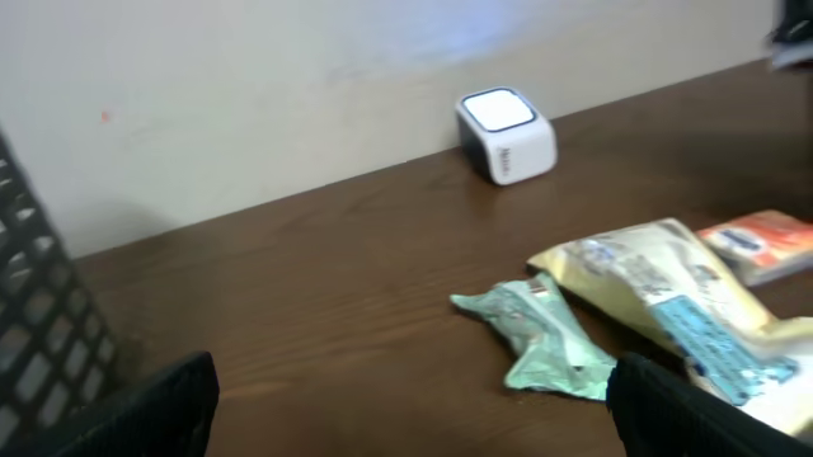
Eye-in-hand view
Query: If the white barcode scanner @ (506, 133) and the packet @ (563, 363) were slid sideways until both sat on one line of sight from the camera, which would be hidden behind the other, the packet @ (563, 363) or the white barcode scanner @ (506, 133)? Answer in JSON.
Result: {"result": "the white barcode scanner"}
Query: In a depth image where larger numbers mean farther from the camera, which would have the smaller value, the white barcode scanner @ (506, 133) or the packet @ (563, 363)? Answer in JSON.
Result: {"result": "the packet"}
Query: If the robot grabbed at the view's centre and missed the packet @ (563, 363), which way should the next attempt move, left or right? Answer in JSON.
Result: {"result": "right"}
